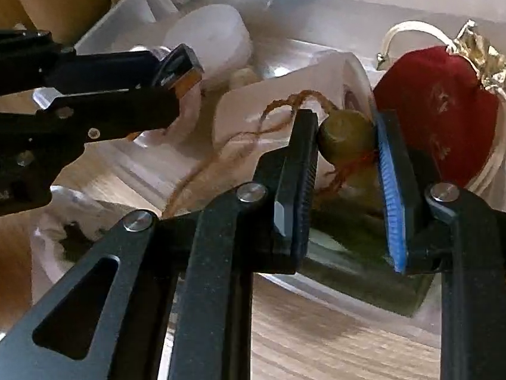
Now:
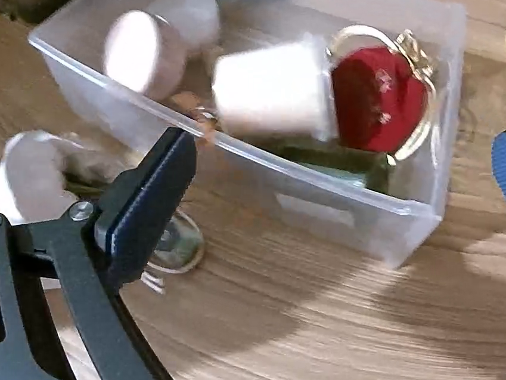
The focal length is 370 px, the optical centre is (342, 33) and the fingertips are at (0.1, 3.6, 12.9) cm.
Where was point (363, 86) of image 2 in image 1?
[418, 106]
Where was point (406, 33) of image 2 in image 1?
[468, 26]
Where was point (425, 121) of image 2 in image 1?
[498, 150]
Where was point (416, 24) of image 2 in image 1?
[485, 5]
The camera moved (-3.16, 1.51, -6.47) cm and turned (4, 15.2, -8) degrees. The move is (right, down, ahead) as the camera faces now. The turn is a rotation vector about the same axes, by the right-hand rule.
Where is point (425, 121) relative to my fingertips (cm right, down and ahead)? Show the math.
Match in image 1: (498, 150)
Lens distortion: too large to triangulate
Depth by eye: about 21.9 cm
Right of the camera: about 5.1 cm
Down from the camera: about 5.4 cm
From the fingertips = (right, down, depth) - fingertips = (5.1, 5.4, 21.9) - (0.1, 3.6, 12.9) = (5.0, 1.8, 9.0) cm
Between the fingers? no
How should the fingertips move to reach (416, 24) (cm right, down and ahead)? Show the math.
Match in image 1: (485, 5)
Lens distortion: too large to triangulate
Depth by eye: about 26.5 cm
Right of the camera = (x - centre x) * depth / focal length = (416 - 342) * 26.5 / 370 = 5.3 cm
Down from the camera = (y - centre y) * depth / focal length = (24 - 33) * 26.5 / 370 = -0.6 cm
From the fingertips = (right, down, depth) - fingertips = (5.3, -0.6, 26.5) - (0.1, 3.6, 12.9) = (5.2, -4.2, 13.6) cm
Between the fingers? no
